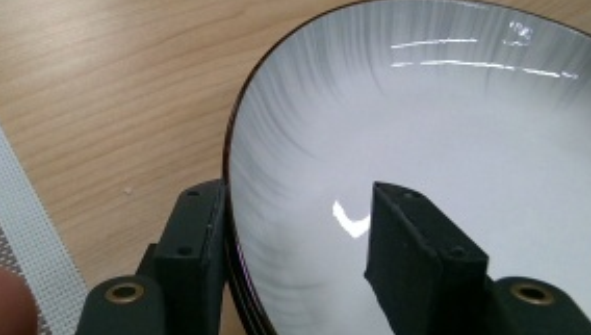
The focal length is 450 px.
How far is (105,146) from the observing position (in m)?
0.17

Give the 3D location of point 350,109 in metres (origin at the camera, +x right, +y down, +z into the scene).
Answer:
(0.020, -0.021, 0.168)

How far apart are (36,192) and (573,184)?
20.4cm

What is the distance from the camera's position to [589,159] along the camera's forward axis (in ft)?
0.62

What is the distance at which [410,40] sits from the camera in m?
0.18

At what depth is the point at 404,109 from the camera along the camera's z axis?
17.9cm

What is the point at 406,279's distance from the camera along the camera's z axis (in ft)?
0.27

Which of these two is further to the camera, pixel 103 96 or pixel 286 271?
pixel 103 96

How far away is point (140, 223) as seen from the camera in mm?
152

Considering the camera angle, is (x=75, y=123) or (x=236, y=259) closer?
(x=236, y=259)

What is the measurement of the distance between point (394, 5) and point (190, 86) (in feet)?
0.29

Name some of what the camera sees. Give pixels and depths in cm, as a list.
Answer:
- plate (494,152): 18.8 cm

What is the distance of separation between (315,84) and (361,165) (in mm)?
33

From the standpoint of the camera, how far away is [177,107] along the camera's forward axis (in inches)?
7.40

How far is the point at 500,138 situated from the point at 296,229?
109 mm

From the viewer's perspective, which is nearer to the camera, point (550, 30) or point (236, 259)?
point (236, 259)

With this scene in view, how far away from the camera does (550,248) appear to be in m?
0.17

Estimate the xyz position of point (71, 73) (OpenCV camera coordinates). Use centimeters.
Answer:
(-9.6, -4.0, 18.8)
